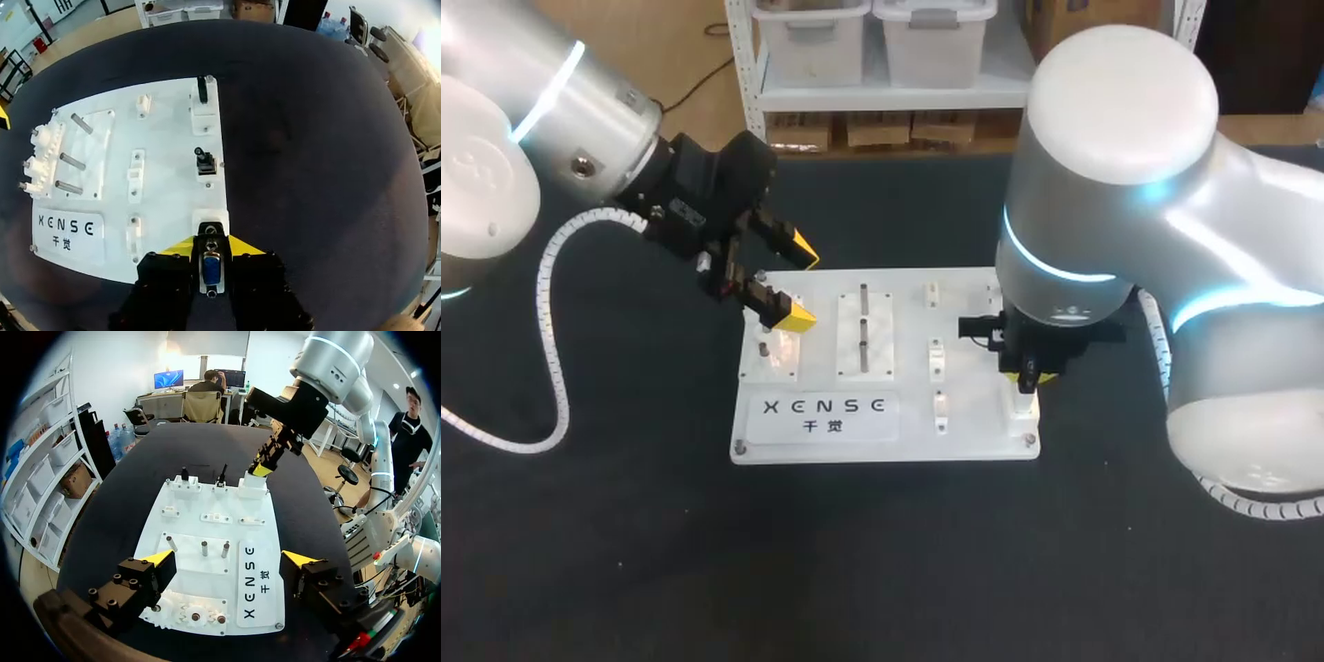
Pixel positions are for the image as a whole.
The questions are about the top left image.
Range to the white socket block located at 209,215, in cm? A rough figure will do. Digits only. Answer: 16
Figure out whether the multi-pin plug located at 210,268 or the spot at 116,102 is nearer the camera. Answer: multi-pin plug located at 210,268
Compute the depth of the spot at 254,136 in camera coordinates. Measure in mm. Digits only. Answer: 200
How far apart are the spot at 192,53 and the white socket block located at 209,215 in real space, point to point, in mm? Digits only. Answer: 249
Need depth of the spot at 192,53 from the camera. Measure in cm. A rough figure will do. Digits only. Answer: 25
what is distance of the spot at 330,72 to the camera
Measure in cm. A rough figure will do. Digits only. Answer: 25
